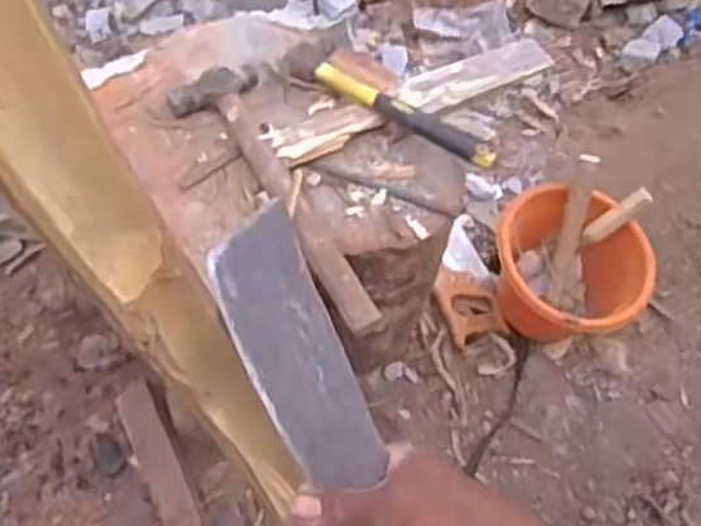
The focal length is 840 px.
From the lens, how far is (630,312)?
1.268m

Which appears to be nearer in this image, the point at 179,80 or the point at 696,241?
the point at 179,80

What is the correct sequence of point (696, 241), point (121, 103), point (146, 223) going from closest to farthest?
point (146, 223), point (121, 103), point (696, 241)

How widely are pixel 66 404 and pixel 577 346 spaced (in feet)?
2.723

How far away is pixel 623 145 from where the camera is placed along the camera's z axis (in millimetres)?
1570

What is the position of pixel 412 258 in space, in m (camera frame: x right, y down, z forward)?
(0.069, -0.005, 0.918)

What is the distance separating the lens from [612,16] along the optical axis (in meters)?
1.955

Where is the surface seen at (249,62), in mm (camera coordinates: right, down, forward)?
(-110, -218, 912)

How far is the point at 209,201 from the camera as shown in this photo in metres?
0.854

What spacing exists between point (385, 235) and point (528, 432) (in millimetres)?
611

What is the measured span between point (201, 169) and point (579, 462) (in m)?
0.819

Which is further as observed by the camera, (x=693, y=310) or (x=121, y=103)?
(x=693, y=310)

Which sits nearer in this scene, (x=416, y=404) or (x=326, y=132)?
(x=326, y=132)

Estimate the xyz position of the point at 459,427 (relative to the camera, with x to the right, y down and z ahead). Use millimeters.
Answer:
(175, 263, 1340)

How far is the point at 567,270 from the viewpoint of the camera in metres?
1.363

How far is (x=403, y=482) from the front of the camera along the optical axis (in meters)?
0.463

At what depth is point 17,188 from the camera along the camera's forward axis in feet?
0.991

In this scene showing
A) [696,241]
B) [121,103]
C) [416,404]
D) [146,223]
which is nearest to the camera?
[146,223]

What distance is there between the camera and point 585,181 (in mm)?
1292

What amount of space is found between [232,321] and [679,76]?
145.1 centimetres

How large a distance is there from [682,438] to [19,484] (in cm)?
105.0

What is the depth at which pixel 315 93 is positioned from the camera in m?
0.928

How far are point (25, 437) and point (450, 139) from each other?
0.824m
